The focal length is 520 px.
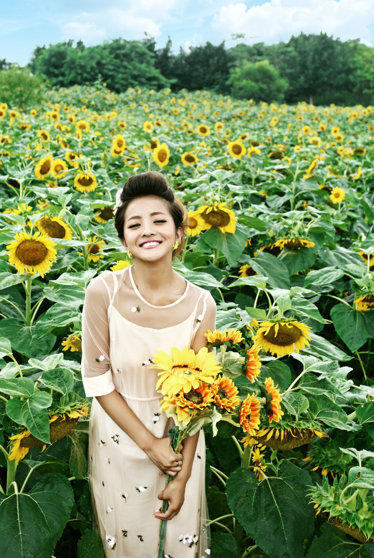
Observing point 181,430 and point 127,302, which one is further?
point 127,302

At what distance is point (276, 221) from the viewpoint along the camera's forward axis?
3661 mm

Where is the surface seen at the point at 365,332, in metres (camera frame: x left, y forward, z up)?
(-0.86, 2.58, -0.25)

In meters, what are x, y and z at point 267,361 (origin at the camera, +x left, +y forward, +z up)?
(-0.29, 1.91, -0.29)

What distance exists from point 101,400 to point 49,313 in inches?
18.9

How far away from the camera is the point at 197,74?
33057 millimetres

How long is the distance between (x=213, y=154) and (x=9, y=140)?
2.55 meters

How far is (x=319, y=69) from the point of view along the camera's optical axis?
35484 mm

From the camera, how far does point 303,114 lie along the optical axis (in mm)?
14719

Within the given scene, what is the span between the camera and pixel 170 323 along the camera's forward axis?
1639 mm

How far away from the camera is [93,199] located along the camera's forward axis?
360 cm

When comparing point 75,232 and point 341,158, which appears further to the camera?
point 341,158

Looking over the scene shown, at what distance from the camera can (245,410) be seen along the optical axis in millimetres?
1413

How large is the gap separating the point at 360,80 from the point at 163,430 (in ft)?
128

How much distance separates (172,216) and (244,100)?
24.1 metres

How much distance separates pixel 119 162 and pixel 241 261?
113 inches

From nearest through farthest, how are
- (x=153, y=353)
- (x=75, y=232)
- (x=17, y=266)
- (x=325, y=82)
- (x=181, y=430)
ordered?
(x=181, y=430) → (x=153, y=353) → (x=17, y=266) → (x=75, y=232) → (x=325, y=82)

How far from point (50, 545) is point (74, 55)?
27.8 m

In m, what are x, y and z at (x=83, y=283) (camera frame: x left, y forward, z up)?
(0.41, 2.05, -0.02)

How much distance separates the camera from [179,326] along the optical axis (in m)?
1.62

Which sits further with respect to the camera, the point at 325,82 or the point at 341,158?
the point at 325,82

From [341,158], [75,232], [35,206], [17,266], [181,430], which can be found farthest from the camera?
[341,158]

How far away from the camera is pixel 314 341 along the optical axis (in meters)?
2.01
